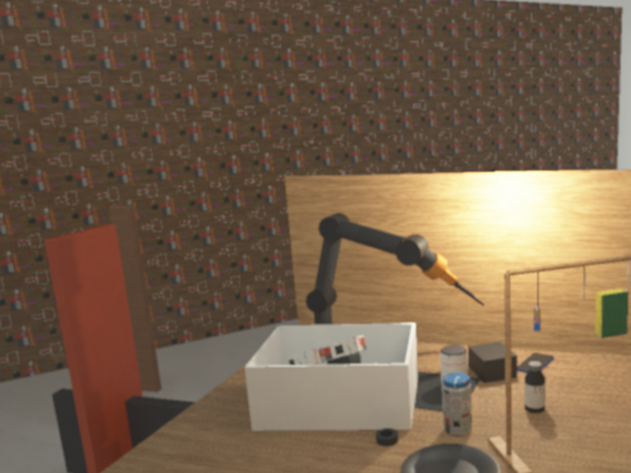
Q: camera to the plate seen at column 449, row 471 distance pls
Roughly is fine.
A: approximately 1.3m
Q: Find the real distance, not the image one, between the plate seen at column 449, row 471 and the box seen at column 328, row 351. Roughly is fine.
A: approximately 0.4m
Q: The spot at pixel column 280, row 348: less than 1m from camera? Yes or no?
A: no
Q: How much is the distance from the spot at pixel column 389, row 337 to the spot at pixel column 396, row 383? Roughly is fine.
A: approximately 0.3m
Q: whether the spot at pixel column 562, row 232 is farther from the viewer than the can seen at column 453, row 360
Yes or no?
A: yes
Q: Camera distance of the box seen at column 328, row 351? Roughly is fine.
A: approximately 1.5m
